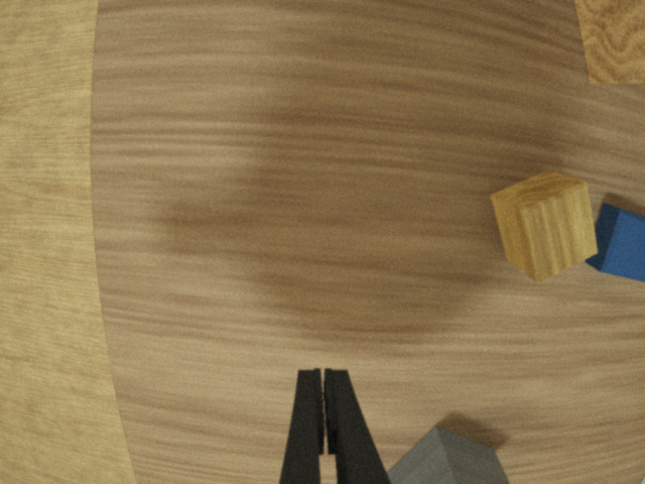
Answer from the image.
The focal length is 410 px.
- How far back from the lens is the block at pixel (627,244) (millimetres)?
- 114 millimetres.
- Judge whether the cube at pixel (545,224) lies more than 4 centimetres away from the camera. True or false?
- True.
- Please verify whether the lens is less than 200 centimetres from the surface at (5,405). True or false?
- True.
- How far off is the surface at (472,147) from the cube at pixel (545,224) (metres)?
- 0.033 metres.
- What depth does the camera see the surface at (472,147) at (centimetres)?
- 11.7 centimetres.
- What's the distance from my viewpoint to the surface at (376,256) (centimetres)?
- 12.6 centimetres.
